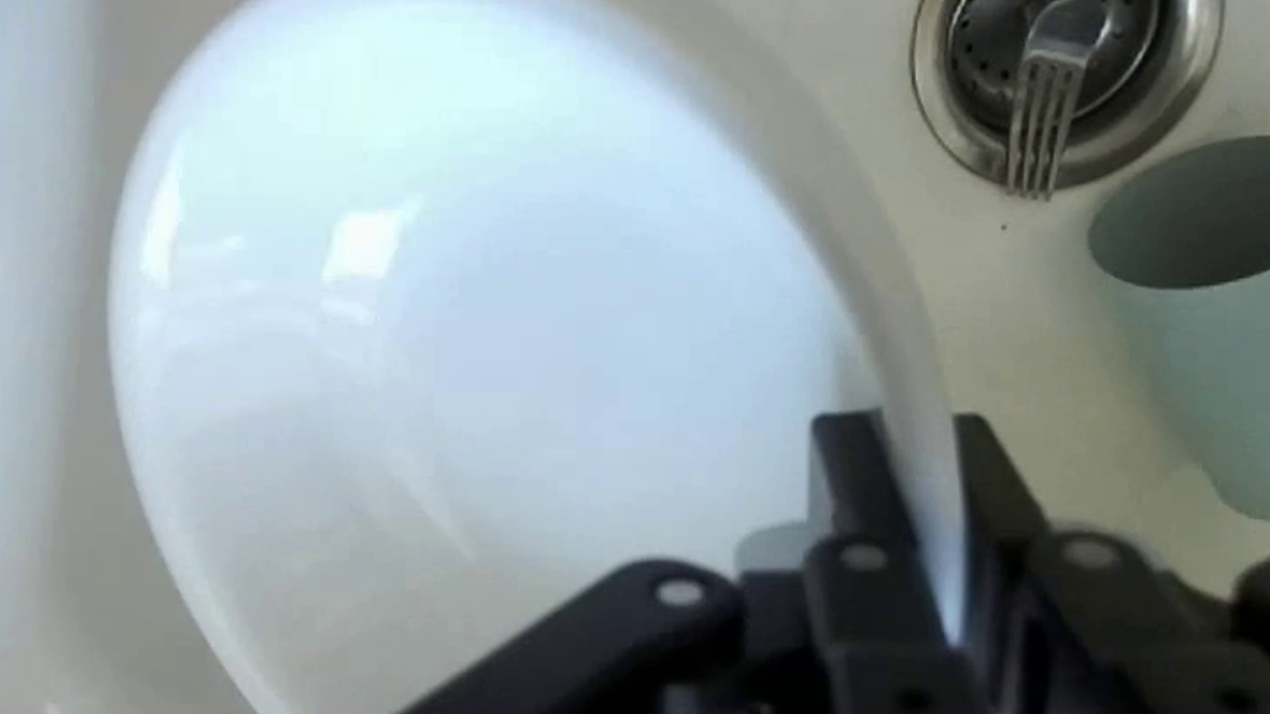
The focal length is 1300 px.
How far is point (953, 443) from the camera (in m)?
0.15
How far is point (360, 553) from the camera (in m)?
0.21
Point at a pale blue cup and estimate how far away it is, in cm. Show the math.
Position in the image: (1223, 240)
Edge pixels: (1221, 141), (1234, 508)
Apparent span = sqrt((1234 - 1221)^2 + (508 - 141)^2) = 367 px
Actual span: about 13.5 cm
Distance = focal length * actual span / apparent span = 1300 * 13.5 / 367 = 47.8 cm
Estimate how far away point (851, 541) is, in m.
0.13
